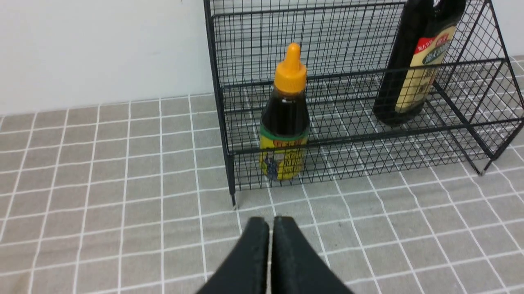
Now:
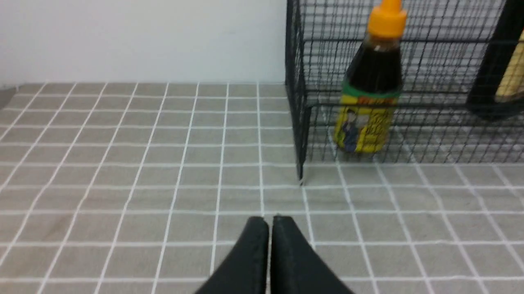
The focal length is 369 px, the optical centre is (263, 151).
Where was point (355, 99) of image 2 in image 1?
[271, 142]
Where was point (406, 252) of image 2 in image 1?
hidden
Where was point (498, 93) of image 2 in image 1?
[397, 107]
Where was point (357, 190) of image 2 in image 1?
[282, 207]
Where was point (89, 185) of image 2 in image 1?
[39, 238]
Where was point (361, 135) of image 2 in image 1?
[280, 168]
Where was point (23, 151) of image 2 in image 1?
out of view
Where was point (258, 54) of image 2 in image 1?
[184, 71]
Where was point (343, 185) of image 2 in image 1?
[271, 203]
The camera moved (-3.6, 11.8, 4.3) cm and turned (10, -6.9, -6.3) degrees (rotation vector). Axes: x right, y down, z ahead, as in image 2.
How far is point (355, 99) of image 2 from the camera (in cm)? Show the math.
In image 1: (271, 142)
Lens distortion: small
With the camera's turn undone = (271, 142) rotated by (-10, 6.9, 6.3) degrees = (314, 210)
Shift in y = 210 - 99 = 111 px
Pixels from centre = 210 - 151 = 59 px
Depth = (focal length * move down - pixels from centre * move ahead) / shift = (369 * 11.8 - 59 * 4.3) / 111 = (4354.2 - 253.7) / 111 = 4100.5 / 111 = 36.9 cm
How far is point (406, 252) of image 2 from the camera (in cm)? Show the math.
In image 1: hidden, so can't triangulate
Depth by eye: about 35.4 cm
